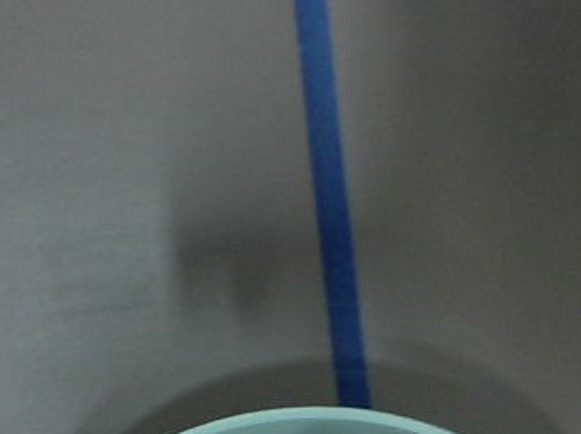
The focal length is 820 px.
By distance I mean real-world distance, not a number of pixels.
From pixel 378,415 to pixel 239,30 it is 117 mm.
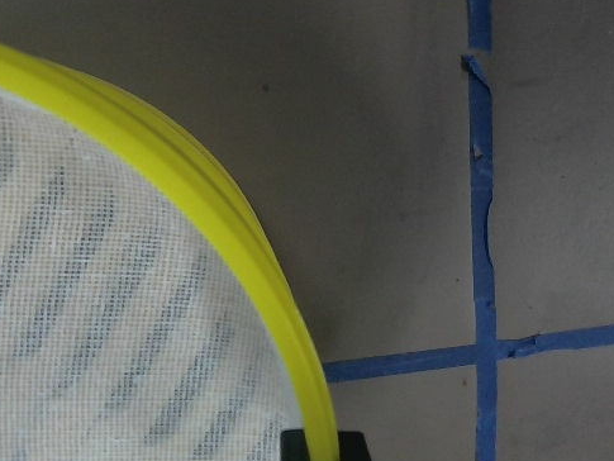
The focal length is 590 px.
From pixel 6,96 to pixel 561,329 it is 250 mm.
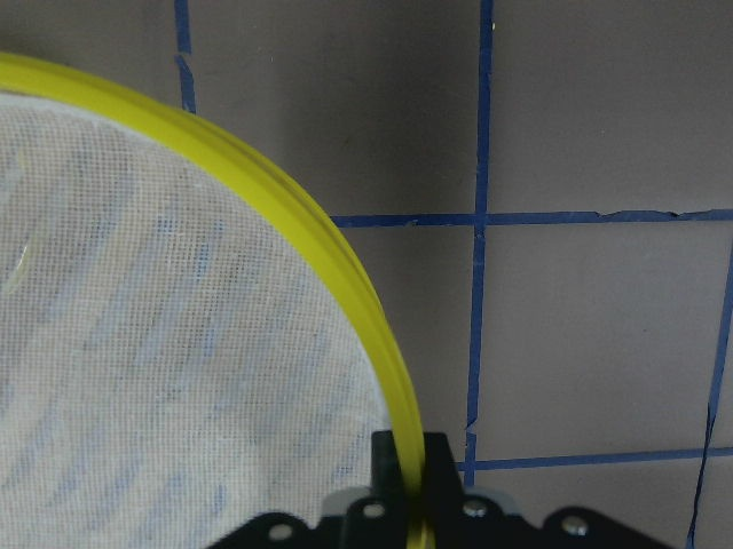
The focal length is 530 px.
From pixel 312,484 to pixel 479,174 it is 340 mm.
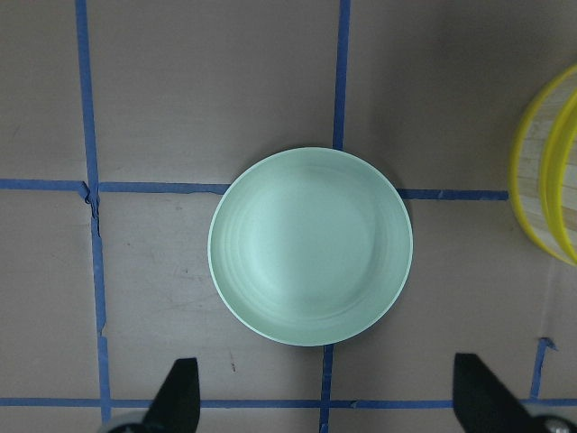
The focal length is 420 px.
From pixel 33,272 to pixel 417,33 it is 446 mm.
